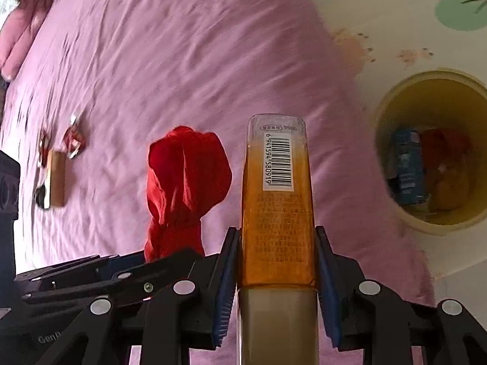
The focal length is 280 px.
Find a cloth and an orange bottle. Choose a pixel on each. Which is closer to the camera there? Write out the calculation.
Cloth: at (188, 178), depth ≈ 13.7 cm
Orange bottle: at (277, 281), depth ≈ 9.3 cm
Comparison: 9.3 < 13.7
Closer: orange bottle
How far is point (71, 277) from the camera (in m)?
0.137
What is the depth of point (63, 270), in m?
0.136
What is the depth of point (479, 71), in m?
0.599
